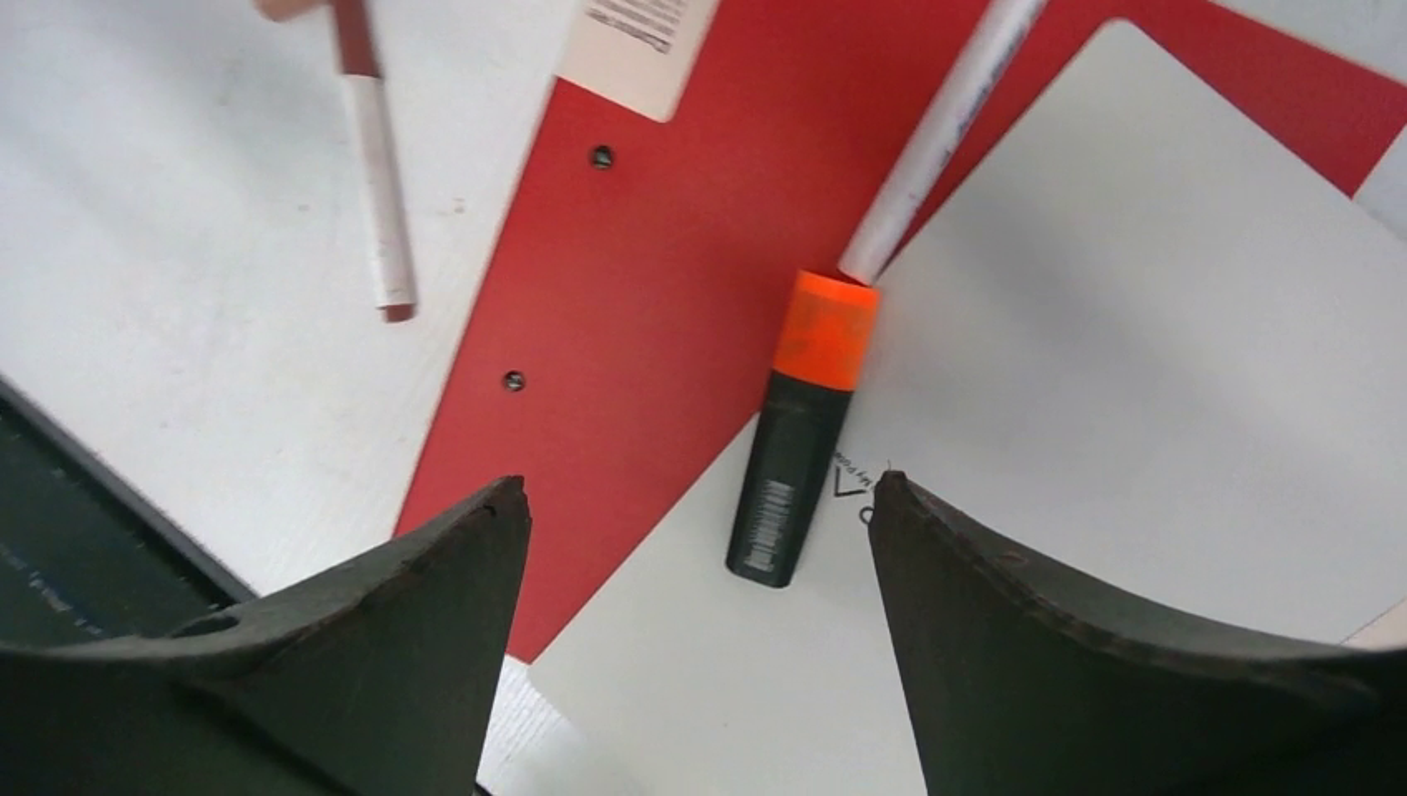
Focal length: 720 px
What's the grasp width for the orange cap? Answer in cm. Around 2.6 cm.
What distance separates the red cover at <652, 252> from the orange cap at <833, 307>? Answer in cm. Around 6.5 cm.
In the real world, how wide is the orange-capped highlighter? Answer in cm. Around 2.5 cm.
